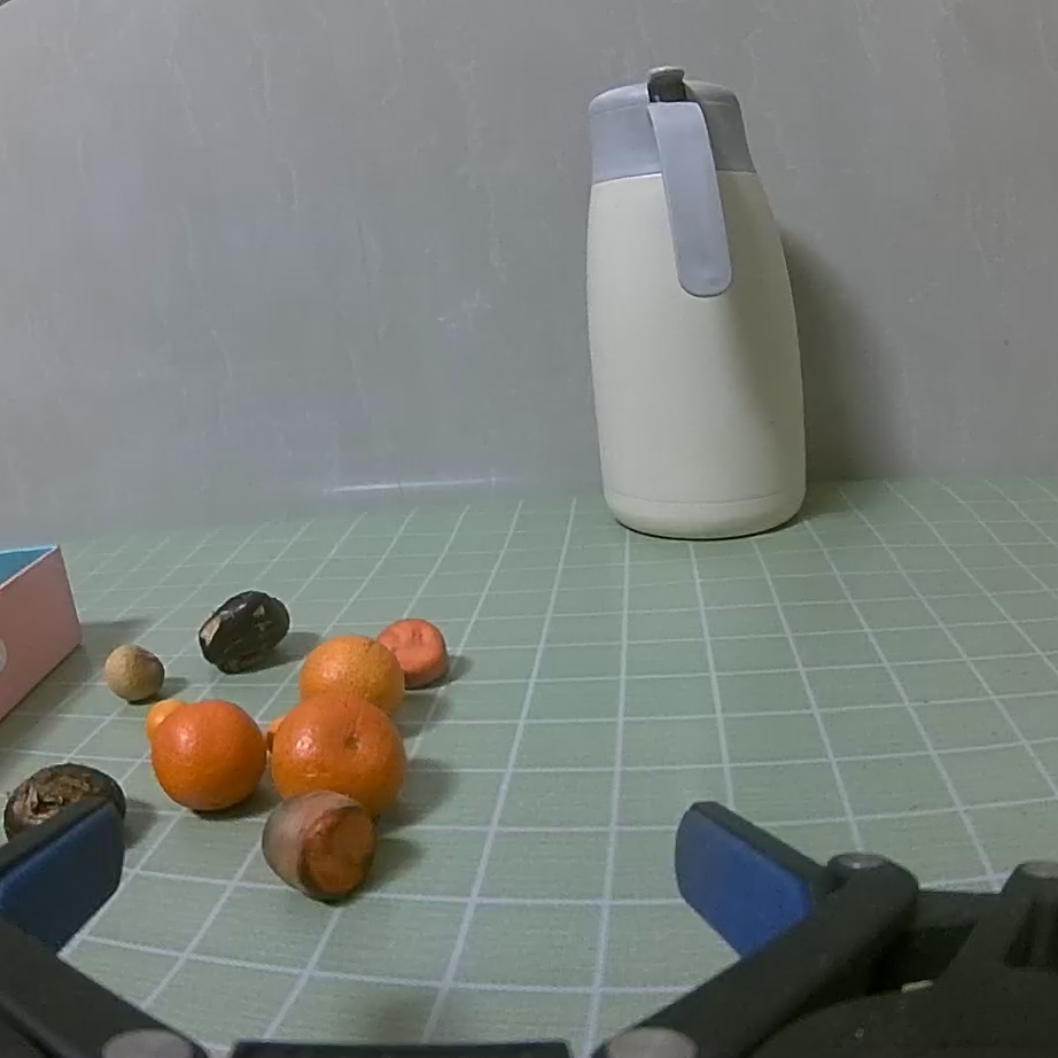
> Without touching the camera, which way should the small tan round fruit at x=318, y=839 be moved sideways so that it's centred horizontally in the frame?
1: left
2: right
2
> Hey, how would you shift the grey lid at x=624, y=145 so it ends up where the dark fruit at x=241, y=631 is? Use the camera's left/right, up/down and forward/back.
1: 19.8 cm left; 27.0 cm down; 2.7 cm back
2: 19.8 cm right; 27.0 cm down; 2.7 cm back
3: 19.8 cm right; 27.0 cm up; 2.7 cm back
4: 19.8 cm left; 27.0 cm up; 2.7 cm back
1
> The brownish-orange fruit at x=337, y=740 stays put; to reach it, must the grey lid move farther from the camera or closer to it?
1: closer
2: farther
1
> When the grey lid is moved to the brownish-orange fruit at x=337, y=740, does it go right or left in the photo?
1: left
2: right
1
